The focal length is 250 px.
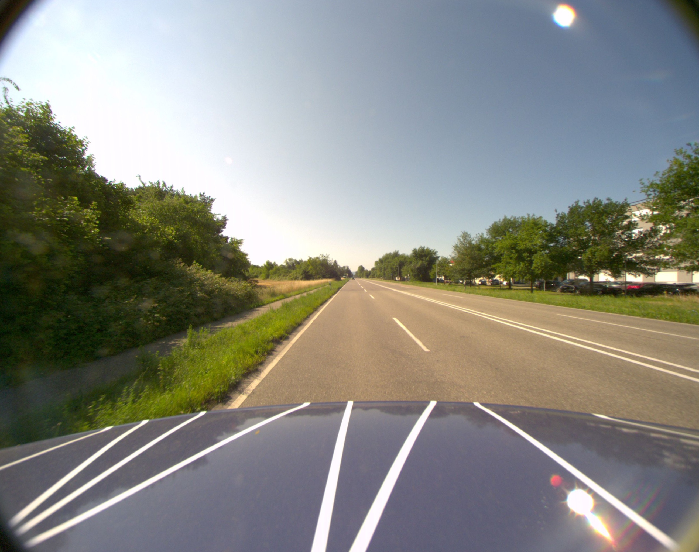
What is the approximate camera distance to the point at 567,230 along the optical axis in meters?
27.3

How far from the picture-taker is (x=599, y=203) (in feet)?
82.9

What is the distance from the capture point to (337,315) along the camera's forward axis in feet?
34.7

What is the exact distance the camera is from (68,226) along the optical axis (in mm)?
6372

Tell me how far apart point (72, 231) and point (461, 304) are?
15.9 m

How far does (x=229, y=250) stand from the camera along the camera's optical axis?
114ft

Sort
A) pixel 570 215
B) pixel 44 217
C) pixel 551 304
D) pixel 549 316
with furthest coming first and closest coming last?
pixel 570 215
pixel 551 304
pixel 549 316
pixel 44 217

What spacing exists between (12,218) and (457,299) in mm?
19363

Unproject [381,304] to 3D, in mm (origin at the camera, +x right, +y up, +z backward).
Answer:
(1824, -1502, -14365)

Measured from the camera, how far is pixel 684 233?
13031mm

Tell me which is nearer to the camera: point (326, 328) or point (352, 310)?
point (326, 328)

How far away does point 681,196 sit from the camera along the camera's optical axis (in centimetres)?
1390

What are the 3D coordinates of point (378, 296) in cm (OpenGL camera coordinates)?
(225, -146, -1996)

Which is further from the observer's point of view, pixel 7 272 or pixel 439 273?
pixel 439 273

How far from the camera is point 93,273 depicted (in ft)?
34.4

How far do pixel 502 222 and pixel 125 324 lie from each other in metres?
47.9

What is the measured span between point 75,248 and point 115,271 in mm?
4739

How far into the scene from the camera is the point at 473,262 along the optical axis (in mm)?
41126

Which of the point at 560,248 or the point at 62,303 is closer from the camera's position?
the point at 62,303

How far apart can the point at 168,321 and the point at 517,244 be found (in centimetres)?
3224

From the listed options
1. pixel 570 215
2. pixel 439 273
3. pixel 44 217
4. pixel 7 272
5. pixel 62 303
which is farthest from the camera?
pixel 439 273

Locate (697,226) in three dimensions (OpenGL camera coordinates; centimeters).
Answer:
(1717, 259, -1215)

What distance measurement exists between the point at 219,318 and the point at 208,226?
1641 cm
